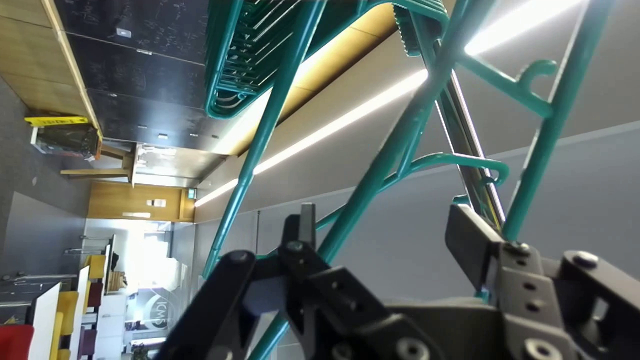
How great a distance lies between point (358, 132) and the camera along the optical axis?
2705 mm

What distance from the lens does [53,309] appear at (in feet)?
9.054

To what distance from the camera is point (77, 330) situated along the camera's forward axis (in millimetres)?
4073

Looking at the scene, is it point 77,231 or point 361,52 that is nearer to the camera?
point 361,52

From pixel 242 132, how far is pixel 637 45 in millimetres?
3972

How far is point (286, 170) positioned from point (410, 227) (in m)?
2.035

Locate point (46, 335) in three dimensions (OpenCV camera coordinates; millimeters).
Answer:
(-2052, 1192, 2622)

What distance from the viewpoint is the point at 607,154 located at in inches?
49.37

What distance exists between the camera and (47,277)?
4.211 meters

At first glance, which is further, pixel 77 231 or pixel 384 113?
pixel 77 231

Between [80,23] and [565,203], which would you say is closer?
[565,203]

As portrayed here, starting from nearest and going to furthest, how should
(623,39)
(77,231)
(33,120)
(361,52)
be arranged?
(623,39)
(361,52)
(33,120)
(77,231)

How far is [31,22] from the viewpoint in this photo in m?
2.373

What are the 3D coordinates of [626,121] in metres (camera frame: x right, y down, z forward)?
(1.091, -0.203, 1.201)

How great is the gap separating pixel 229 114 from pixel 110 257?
303.46 inches

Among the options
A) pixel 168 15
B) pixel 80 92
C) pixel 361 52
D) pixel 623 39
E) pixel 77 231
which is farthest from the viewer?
pixel 77 231

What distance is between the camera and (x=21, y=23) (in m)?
2.387

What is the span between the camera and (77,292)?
12.494 ft

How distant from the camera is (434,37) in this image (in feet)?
1.200

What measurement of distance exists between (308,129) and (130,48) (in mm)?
1681

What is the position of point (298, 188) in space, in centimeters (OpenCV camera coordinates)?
(-17.4, 9.6, 358.2)

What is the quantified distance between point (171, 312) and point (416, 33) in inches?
310.44

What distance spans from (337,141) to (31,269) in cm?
453.5
